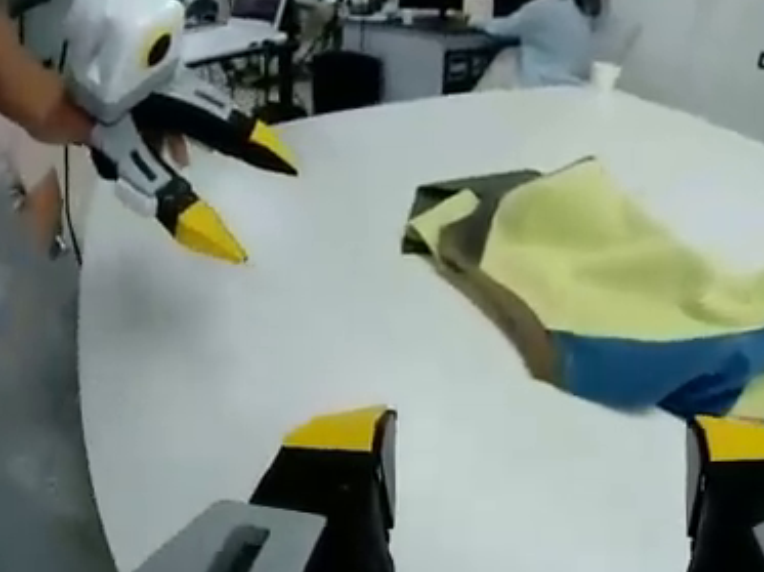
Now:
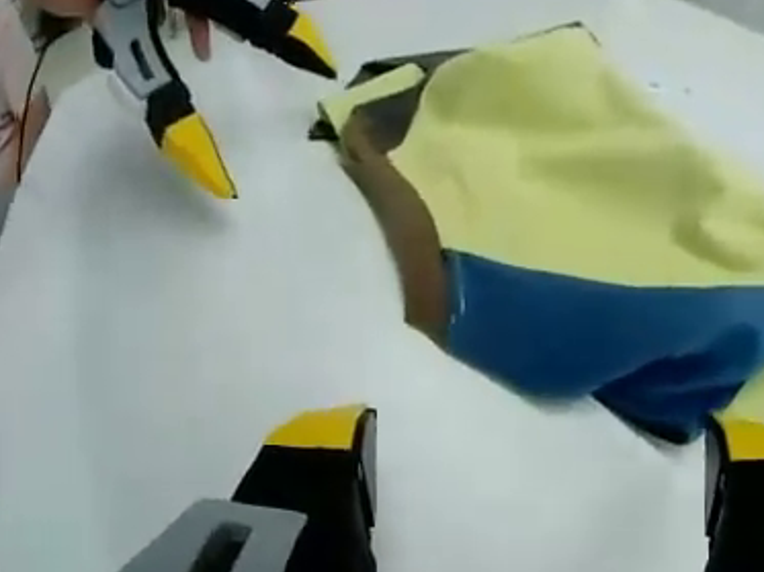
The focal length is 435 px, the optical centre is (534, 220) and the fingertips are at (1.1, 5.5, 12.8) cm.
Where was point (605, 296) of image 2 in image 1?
[651, 349]
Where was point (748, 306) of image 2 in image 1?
[738, 344]
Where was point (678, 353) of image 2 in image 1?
[701, 375]
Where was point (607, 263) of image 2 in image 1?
[646, 329]
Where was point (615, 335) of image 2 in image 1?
[662, 370]
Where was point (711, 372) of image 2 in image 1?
[723, 383]
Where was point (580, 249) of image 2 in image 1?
[628, 323]
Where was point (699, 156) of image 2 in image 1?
[693, 255]
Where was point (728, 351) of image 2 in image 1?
[731, 370]
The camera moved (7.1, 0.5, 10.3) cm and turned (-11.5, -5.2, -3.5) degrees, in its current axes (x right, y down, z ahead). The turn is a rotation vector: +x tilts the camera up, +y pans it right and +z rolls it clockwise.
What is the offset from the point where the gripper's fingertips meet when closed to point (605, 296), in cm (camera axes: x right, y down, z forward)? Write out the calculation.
Same point in image 1: (651, 349)
Lens distortion: too large to triangulate
Depth by eye ≈ 17.7 cm
Right of the camera ≈ 3.0 cm
Down from the camera ≈ 3.2 cm
Offset = (right, down, depth) − fingertips = (3.0, 3.2, 17.7) − (1.1, 5.5, 12.8) = (1.9, -2.3, 4.9) cm
Is that point where the fingertips would close? no
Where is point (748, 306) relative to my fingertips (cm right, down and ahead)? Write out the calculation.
Same point in image 1: (738, 344)
Lens distortion: too large to triangulate
Depth by eye ≈ 17.1 cm
Right of the camera ≈ 9.4 cm
Down from the camera ≈ 3.8 cm
Offset = (right, down, depth) − fingertips = (9.4, 3.8, 17.1) − (1.1, 5.5, 12.8) = (8.3, -1.7, 4.3) cm
Is that point where the fingertips would close? no
